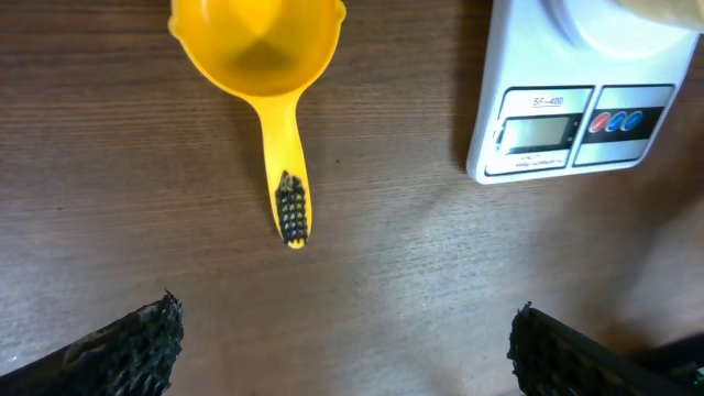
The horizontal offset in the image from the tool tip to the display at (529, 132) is 11.0 cm right.
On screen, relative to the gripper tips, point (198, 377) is lower.
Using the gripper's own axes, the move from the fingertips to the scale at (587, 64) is 14.0 cm right, 5.1 cm up and 15.2 cm forward.
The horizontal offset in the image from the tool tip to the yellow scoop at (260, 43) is 4.3 cm left.
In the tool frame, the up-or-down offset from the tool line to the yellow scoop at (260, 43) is 6.4 cm up.
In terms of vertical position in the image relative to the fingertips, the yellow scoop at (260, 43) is further up.
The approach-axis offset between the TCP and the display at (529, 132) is 14.4 cm.
